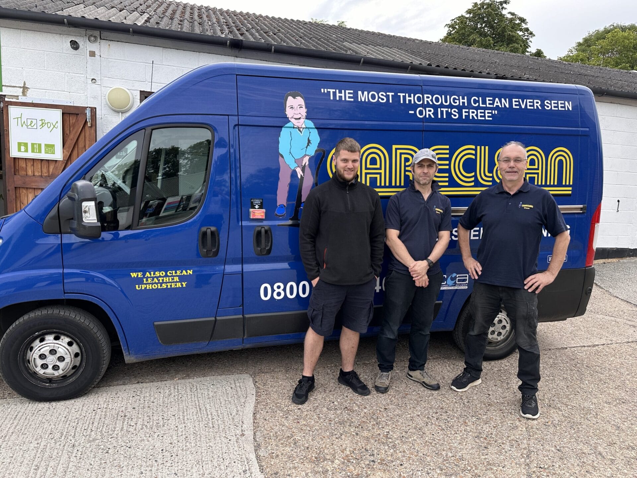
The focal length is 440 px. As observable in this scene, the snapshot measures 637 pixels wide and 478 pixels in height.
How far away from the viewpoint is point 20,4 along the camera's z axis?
6.22 meters

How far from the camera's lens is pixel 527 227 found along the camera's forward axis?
3.02 meters

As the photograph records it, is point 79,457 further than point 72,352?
No

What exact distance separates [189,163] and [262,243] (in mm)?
763

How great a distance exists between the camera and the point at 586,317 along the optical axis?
545 centimetres

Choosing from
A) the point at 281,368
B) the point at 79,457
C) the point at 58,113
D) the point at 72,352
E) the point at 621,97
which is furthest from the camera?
the point at 621,97

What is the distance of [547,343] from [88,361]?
4180 millimetres

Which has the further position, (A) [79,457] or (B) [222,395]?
(B) [222,395]

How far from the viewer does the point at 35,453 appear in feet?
8.28

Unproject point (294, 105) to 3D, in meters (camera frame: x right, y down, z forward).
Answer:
(-0.18, -0.99, 3.25)

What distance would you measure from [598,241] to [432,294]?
25.0 feet

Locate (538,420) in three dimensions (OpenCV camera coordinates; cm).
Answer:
(152, 125, 304)

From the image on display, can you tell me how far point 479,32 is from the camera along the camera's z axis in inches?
982

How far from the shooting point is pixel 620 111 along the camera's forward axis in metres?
8.83

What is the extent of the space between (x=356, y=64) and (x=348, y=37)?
3.25 meters

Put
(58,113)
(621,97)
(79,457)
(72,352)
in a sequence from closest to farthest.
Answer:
(79,457) < (72,352) < (58,113) < (621,97)

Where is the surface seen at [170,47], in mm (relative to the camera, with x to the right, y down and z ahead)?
(-2142, -2755, 6359)

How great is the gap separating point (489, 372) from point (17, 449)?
11.2 feet

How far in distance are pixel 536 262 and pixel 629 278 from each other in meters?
5.70

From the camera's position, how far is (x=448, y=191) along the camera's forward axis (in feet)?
11.9

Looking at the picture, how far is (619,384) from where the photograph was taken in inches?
142

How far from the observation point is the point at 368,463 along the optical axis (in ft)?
8.30

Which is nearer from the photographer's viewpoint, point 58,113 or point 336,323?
point 336,323
